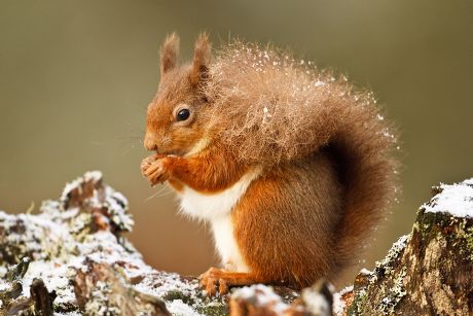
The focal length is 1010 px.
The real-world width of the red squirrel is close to 0.160 meters.
